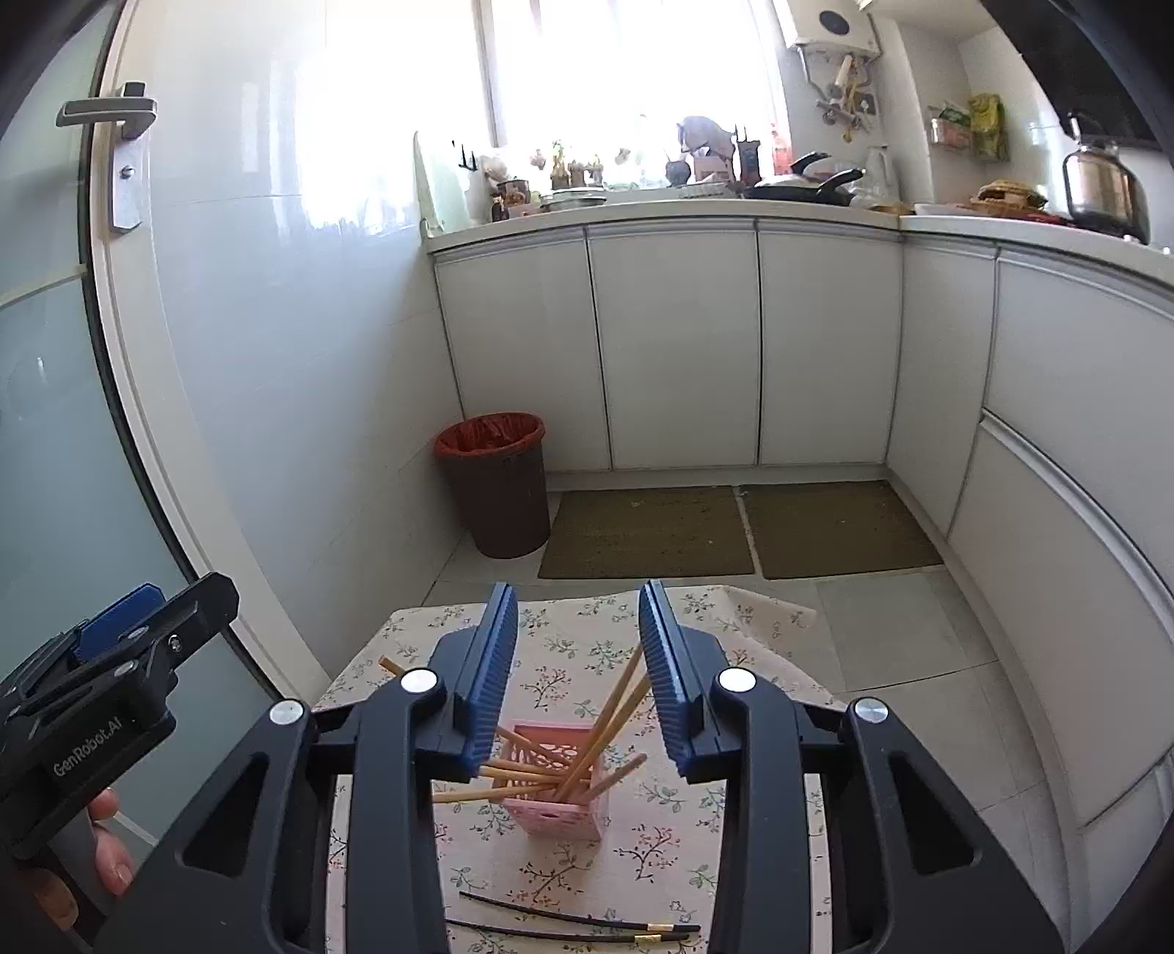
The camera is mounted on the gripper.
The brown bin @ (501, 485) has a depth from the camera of 1.002 m.
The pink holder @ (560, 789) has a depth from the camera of 0.295 m.
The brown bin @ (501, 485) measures 0.235 m across.
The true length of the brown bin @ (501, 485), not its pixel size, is 0.374 m.
